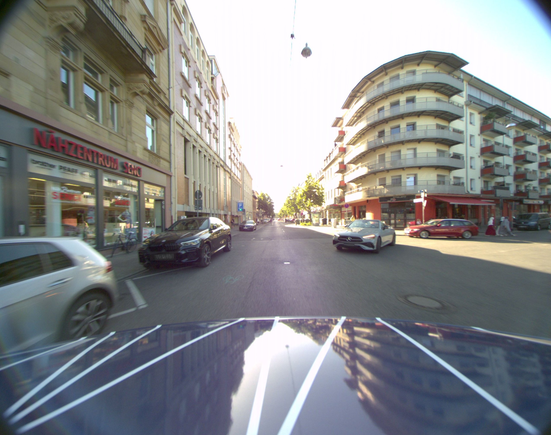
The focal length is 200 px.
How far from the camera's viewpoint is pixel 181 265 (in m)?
5.74

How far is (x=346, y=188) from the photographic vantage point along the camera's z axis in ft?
108

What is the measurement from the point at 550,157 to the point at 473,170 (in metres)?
28.7

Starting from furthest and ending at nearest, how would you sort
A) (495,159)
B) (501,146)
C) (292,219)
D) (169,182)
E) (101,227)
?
(292,219) > (495,159) > (501,146) > (169,182) > (101,227)

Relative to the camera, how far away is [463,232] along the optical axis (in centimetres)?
1351

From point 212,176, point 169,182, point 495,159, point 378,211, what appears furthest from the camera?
point 495,159

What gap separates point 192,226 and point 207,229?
0.94m

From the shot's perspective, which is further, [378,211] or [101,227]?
[378,211]

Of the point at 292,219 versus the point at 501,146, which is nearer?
the point at 501,146

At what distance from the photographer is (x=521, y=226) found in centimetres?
2130

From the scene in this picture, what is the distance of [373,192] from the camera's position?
2245 centimetres

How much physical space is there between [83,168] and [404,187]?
79.6 feet

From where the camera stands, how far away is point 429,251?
848cm

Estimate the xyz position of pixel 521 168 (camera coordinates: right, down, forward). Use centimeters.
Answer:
(3885, -769, 3080)

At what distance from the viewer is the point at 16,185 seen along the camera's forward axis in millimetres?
5327

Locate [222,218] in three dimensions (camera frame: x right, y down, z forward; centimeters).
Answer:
(-692, 6, 2568)

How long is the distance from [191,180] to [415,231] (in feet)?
58.2

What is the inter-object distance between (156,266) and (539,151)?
2287 inches

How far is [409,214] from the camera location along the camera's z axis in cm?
2164

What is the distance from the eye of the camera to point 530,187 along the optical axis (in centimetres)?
3217

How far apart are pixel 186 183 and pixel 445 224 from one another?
19.4 m

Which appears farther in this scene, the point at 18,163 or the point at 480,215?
the point at 480,215

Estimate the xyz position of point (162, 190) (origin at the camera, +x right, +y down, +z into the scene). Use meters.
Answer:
(-7.05, -1.68, 12.28)
